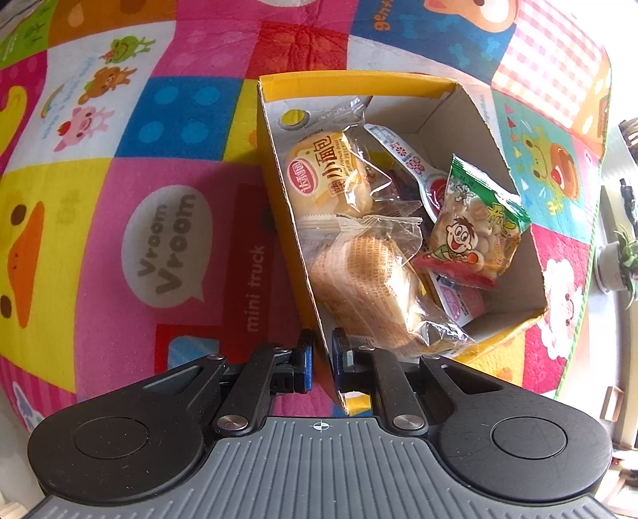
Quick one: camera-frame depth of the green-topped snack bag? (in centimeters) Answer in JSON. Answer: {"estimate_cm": 16.1}
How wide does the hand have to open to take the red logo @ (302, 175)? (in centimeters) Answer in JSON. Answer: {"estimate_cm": 1.6}
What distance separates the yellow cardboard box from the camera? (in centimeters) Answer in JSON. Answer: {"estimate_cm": 21.1}
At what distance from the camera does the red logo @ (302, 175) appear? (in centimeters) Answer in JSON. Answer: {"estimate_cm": 17.6}
